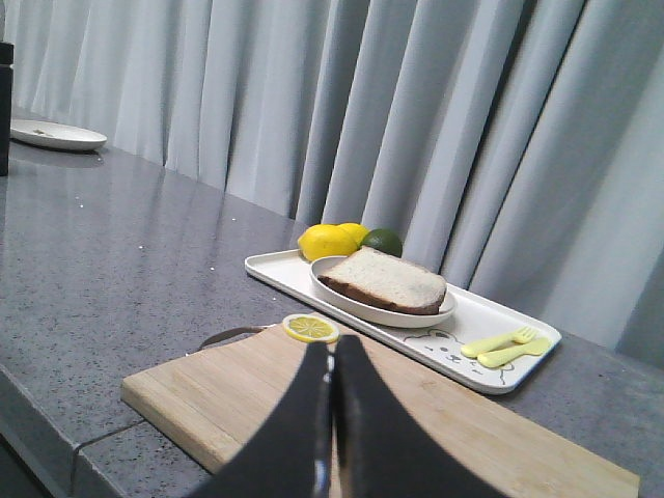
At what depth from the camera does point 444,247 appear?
859mm

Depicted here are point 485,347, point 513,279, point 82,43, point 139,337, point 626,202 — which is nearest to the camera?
point 139,337

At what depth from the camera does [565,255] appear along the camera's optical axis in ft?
2.573

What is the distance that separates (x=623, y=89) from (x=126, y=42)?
1169mm

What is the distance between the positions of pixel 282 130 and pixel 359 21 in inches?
9.93

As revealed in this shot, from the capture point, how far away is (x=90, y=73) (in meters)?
1.446

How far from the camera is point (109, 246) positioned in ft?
2.203

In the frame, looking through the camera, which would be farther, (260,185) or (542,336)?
(260,185)

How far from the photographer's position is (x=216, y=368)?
41.2cm

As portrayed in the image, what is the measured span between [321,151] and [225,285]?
0.464 meters

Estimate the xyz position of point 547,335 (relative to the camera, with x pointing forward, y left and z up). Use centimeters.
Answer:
(67.4, -28.6, -12.9)

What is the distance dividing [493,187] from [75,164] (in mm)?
846

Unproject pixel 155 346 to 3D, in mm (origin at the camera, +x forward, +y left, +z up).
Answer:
(459, 155, -97)

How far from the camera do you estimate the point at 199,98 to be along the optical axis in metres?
1.175

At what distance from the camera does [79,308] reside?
0.497 metres

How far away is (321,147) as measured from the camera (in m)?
1.010

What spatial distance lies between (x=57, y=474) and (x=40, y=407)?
4.6 cm

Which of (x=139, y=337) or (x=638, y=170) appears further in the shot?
(x=638, y=170)

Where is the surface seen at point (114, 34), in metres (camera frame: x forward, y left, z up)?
(1.360, 0.566, 0.534)

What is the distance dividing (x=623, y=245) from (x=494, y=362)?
30.3 centimetres

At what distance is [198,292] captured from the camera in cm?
59.2

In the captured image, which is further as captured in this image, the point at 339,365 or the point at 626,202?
the point at 626,202

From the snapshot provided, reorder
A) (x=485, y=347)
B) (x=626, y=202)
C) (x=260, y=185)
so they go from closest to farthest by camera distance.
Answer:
(x=485, y=347) < (x=626, y=202) < (x=260, y=185)
